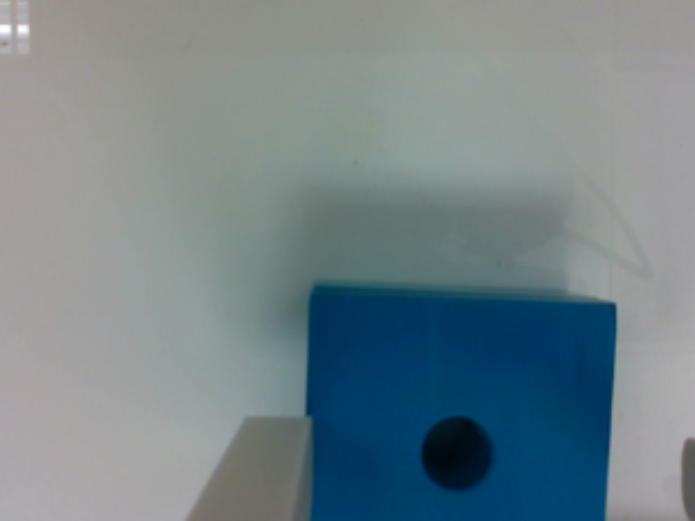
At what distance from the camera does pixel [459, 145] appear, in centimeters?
Close to 17.9 cm.
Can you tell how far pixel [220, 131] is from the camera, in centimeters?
I'd say 17.6 cm.
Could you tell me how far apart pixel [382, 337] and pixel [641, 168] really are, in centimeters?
My estimate is 8.5 cm.
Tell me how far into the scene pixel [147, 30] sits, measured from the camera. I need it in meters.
Somewhere near 0.173 m.
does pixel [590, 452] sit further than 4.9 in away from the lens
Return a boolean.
True
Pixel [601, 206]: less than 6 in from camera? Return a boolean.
False
